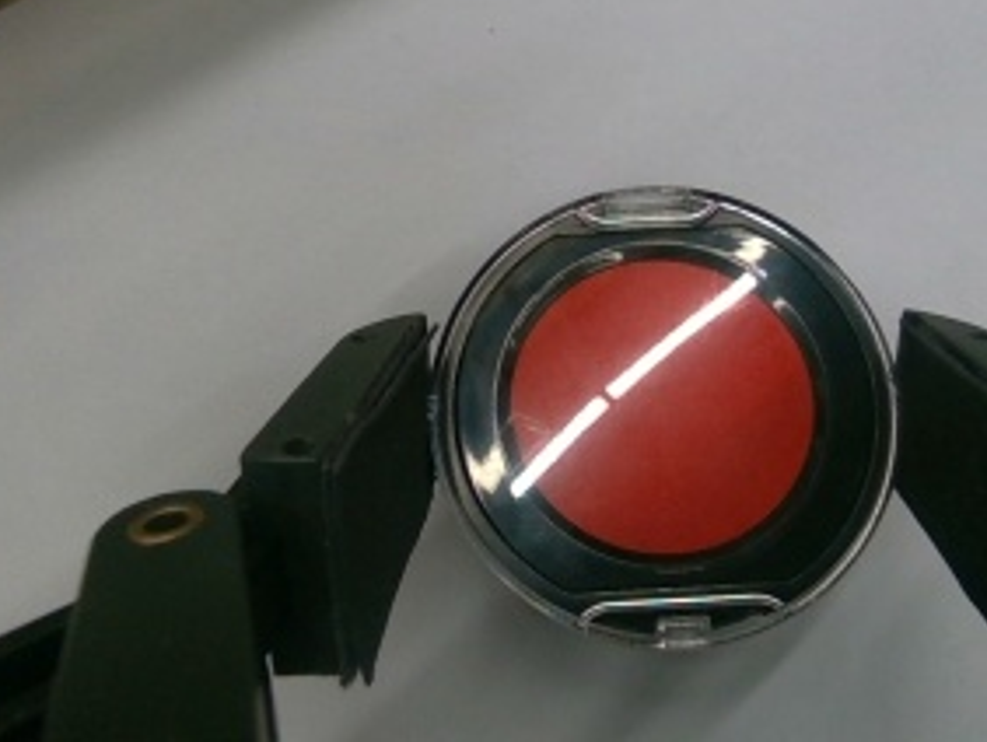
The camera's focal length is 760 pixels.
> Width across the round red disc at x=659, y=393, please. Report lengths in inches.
1.3 inches
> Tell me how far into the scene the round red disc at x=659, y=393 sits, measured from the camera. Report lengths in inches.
3.4 inches
